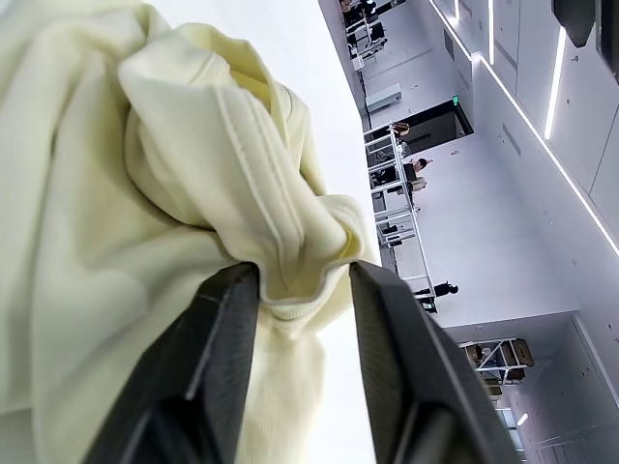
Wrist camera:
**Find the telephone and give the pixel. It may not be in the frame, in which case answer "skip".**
skip

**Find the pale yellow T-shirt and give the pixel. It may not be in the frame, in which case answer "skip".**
column 117, row 193

